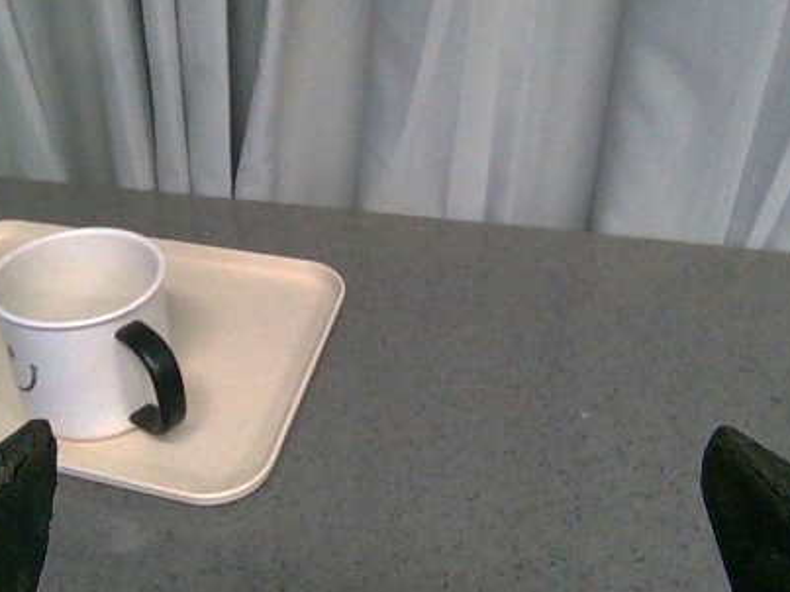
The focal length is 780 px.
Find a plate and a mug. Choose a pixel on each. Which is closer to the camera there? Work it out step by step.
Plate: at (257, 361), depth ≈ 50.3 cm
Mug: at (75, 324), depth ≈ 39.4 cm
Compare the depths: 39.4 < 50.3
Closer to the camera: mug
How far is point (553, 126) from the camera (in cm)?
62.2
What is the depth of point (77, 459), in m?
0.432
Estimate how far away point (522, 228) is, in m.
0.663
